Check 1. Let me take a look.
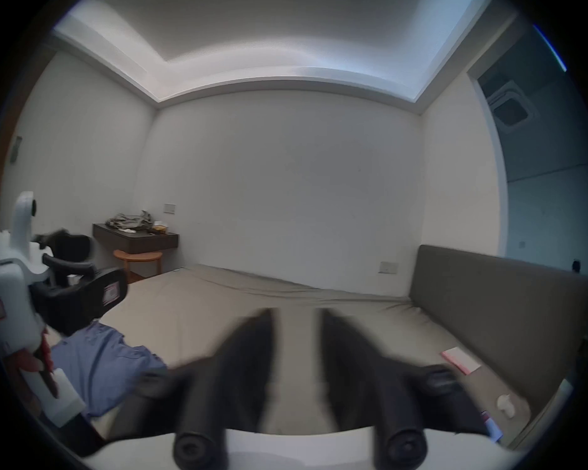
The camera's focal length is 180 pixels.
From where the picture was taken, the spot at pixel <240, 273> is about 1.49m away.
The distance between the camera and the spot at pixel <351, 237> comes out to 1.42m.
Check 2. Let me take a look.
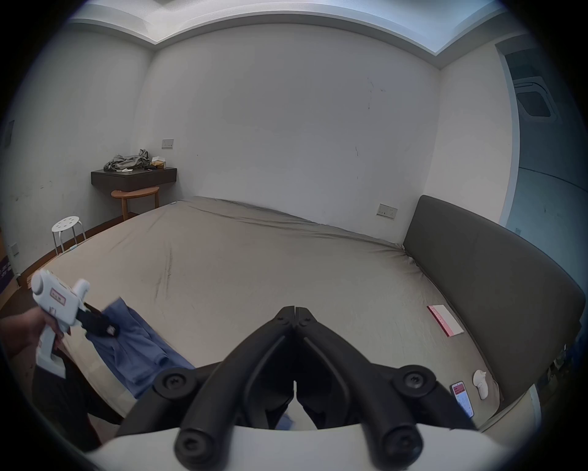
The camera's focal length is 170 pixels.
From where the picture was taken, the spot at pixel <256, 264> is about 0.74m away.
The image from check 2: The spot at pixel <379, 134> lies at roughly 1.13m from the camera.
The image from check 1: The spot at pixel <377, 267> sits 1.41m from the camera.
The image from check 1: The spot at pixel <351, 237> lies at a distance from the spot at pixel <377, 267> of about 0.35m.
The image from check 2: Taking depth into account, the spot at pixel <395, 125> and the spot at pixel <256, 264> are 1.46m apart.
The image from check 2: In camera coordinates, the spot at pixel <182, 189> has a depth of 1.50m.
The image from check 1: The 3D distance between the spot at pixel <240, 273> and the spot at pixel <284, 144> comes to 1.20m.
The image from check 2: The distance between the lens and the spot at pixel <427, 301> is 0.69m.
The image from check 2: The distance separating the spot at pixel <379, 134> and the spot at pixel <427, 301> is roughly 1.23m.
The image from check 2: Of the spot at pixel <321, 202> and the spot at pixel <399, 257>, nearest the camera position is the spot at pixel <399, 257>.
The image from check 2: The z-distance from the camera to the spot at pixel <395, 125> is 1.08m.
